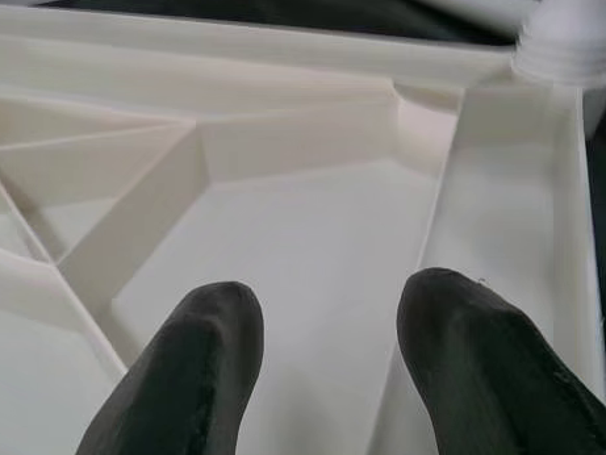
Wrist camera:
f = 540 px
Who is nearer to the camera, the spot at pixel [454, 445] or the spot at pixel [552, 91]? the spot at pixel [454, 445]
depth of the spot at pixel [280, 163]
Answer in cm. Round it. approx. 23 centimeters
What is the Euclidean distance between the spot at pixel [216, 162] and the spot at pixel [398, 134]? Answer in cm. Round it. approx. 8 centimeters
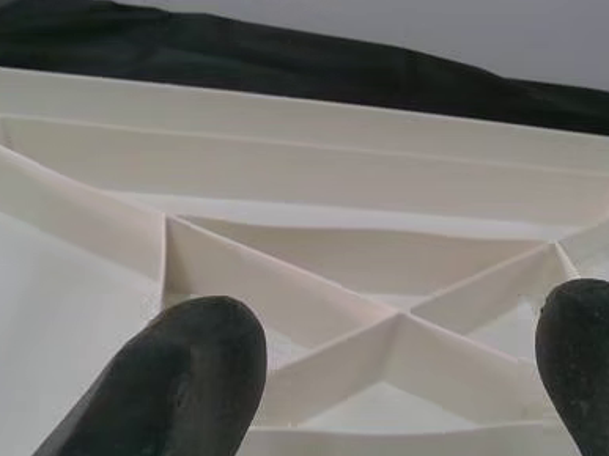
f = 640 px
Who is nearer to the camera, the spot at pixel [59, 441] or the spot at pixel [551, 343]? the spot at pixel [59, 441]
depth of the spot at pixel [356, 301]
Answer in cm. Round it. approx. 21 centimeters
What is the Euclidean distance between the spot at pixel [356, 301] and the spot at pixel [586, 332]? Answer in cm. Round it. approx. 13 centimeters
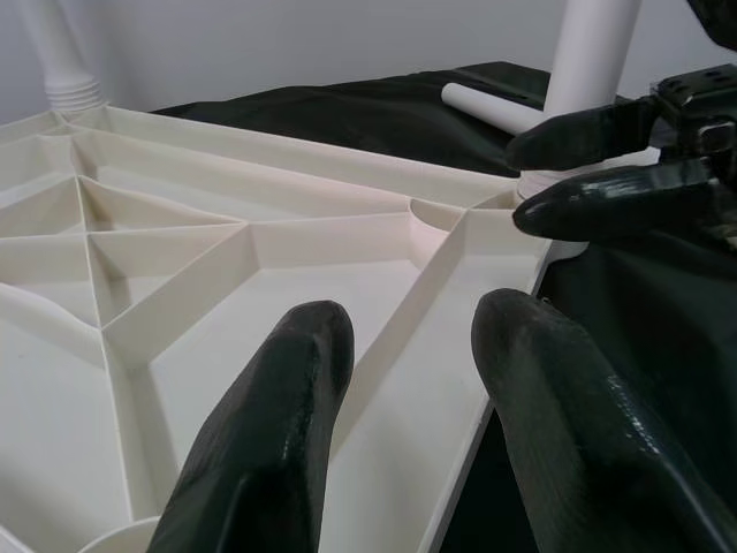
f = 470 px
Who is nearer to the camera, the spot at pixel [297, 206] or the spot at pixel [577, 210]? the spot at pixel [577, 210]
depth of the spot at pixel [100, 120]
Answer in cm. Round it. approx. 44 centimeters
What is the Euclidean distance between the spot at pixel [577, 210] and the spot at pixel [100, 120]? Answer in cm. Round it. approx. 44 centimeters
